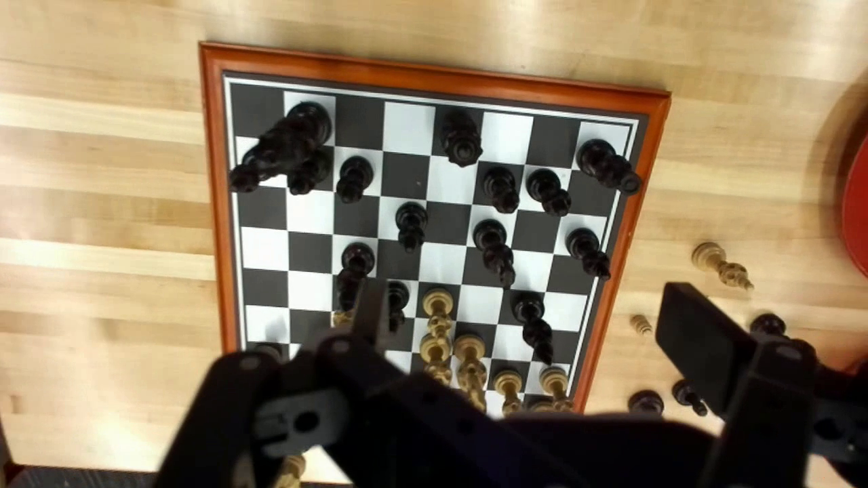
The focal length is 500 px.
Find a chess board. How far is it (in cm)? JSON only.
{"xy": [443, 260], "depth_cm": 45.1}
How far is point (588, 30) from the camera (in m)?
0.389
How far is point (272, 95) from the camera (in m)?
0.389
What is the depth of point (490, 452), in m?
0.077
